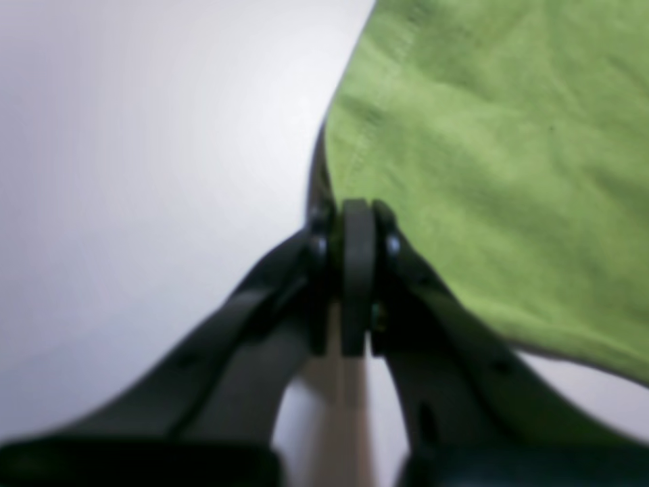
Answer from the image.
At what distance from the camera does the surface at (545, 293) appear in meters?
Answer: About 0.134 m.
What's the camera depth reading for the surface at (189, 166) in meters?
Answer: About 0.119 m.
From where the camera is, is the surface at (439, 433) the more distant one compared to the surface at (38, 178)?
Answer: No.
Report the point-to-point distance between the surface at (627, 416) and the surface at (189, 166). Give it in meters.
Answer: About 0.183 m.
depth from camera for the surface at (282, 320)
Give it in meters.
Answer: About 0.083 m.
Estimate how far from the lens the surface at (510, 48) is. Give it in meters.
Answer: About 0.142 m.
